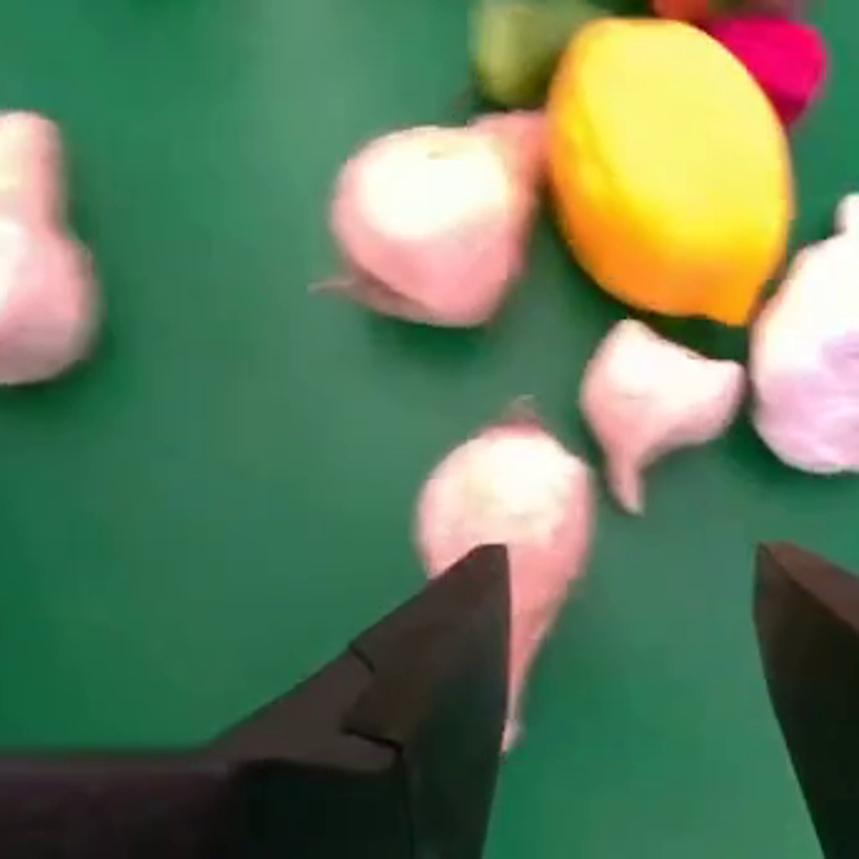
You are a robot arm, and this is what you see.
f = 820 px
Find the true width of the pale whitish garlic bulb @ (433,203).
4.2 cm

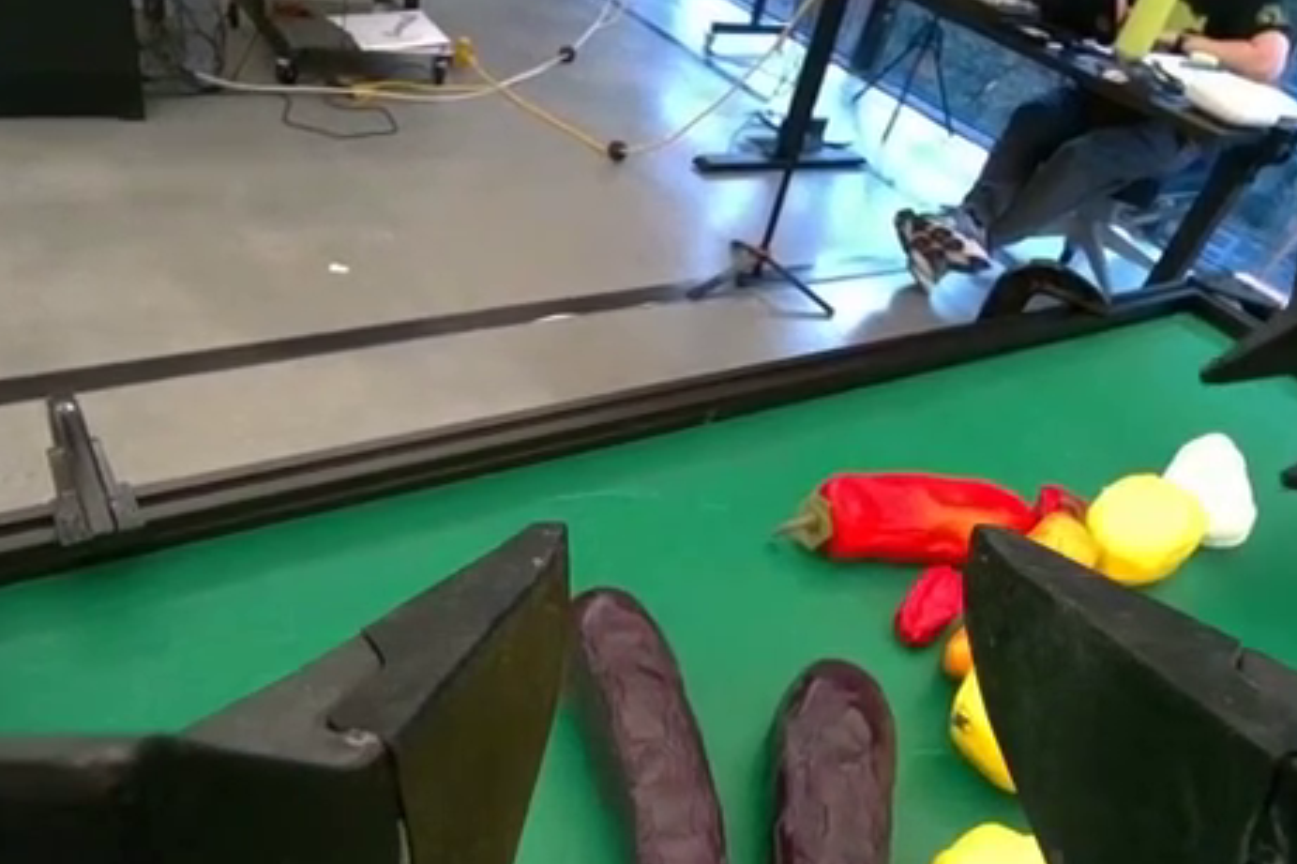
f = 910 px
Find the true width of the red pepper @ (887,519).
3.9 cm

